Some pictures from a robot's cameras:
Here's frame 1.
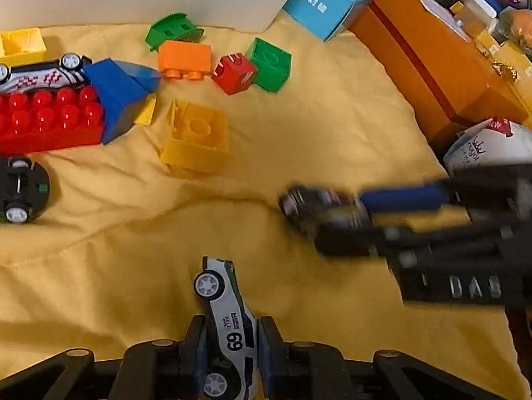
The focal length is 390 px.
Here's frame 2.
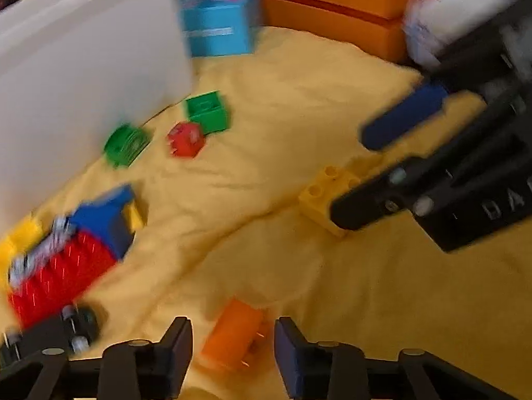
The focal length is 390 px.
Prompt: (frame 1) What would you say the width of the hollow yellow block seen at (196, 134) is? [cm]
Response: ~3.1 cm

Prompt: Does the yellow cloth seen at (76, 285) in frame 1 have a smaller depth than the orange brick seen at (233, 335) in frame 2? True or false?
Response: True

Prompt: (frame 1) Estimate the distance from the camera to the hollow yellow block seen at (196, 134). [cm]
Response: ~19.5 cm

